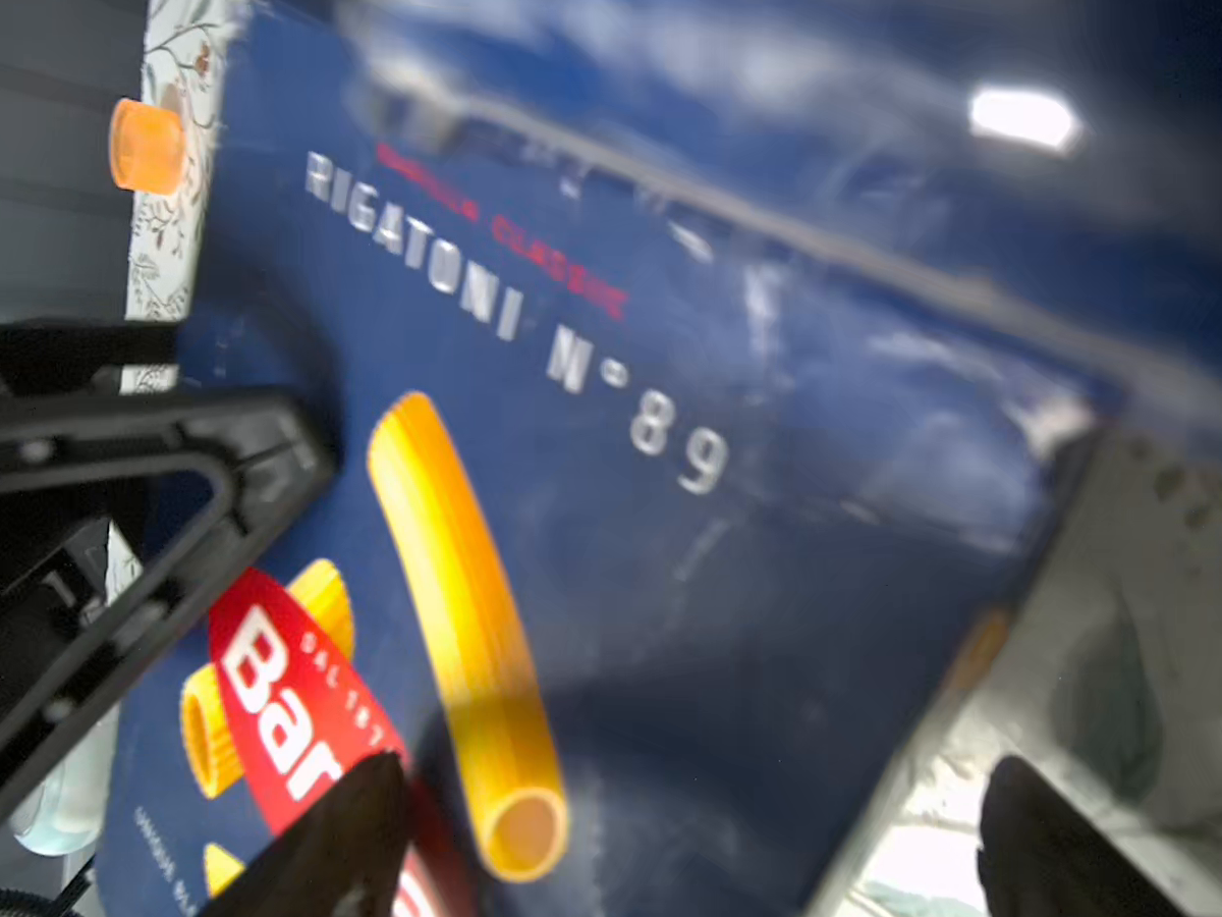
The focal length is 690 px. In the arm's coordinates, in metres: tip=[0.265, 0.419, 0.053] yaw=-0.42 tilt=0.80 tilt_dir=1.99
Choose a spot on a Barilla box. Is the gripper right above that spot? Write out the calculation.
Barilla box: at (700, 413)
Spot straight below the gripper: (704, 800)
Offset right in the picture ~ 0.011 m
Offset up in the picture ~ 0.050 m
Picture right, in the arm's axes = (cos(yaw), sin(yaw)) = (cos(-0.42), sin(-0.42)) = (0.913, -0.408)
Picture up, in the arm's axes = (-sin(yaw), cos(yaw)) = (0.408, 0.913)
Move = offset right * picture right + offset up * picture up = 0.011 * (0.913, -0.408) + 0.050 * (0.408, 0.913) = (0.030, 0.041) m
New position = tip + move = (0.265, 0.419) + (0.030, 0.041) = (0.295, 0.460) m
Distance to move = sqrt(0.030**2 + 0.041**2) = 0.051 m
Lined up (within 0.02 m)? 0.051 >= 0.02, so no
